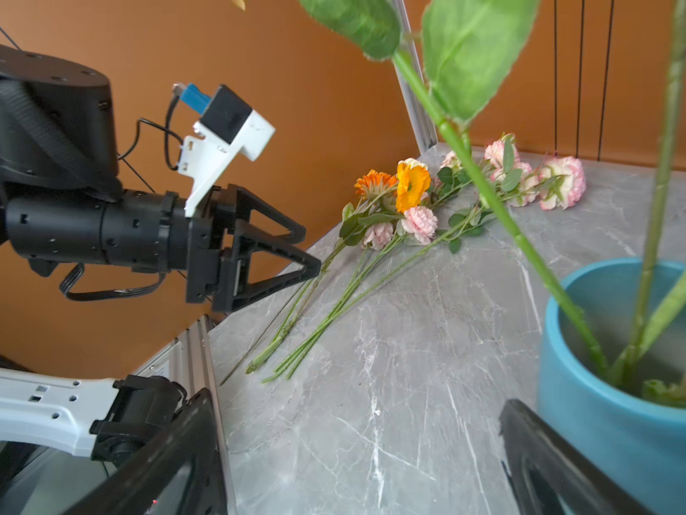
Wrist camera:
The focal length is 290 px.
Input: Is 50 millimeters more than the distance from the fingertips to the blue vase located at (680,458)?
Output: no
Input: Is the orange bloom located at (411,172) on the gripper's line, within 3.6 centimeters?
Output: no
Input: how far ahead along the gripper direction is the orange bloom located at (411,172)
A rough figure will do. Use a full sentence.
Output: The approach depth from the fingertips to the orange bloom located at (411,172) is about 14 inches.
